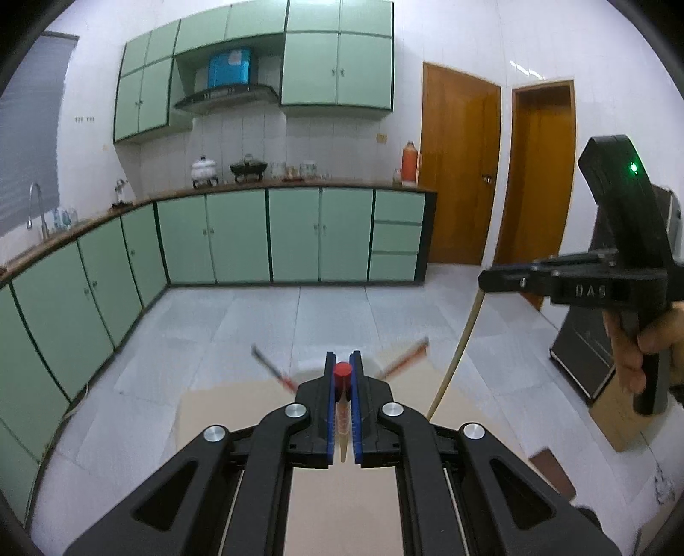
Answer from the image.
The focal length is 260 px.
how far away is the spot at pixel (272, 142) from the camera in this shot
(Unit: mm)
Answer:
1930 mm
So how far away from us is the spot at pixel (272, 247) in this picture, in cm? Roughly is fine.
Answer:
184 cm
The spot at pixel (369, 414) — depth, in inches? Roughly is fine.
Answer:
3 in
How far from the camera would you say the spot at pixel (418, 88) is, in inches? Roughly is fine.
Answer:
69 in
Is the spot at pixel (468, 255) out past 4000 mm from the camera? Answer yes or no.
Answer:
no
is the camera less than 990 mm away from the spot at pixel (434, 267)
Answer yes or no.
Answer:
no
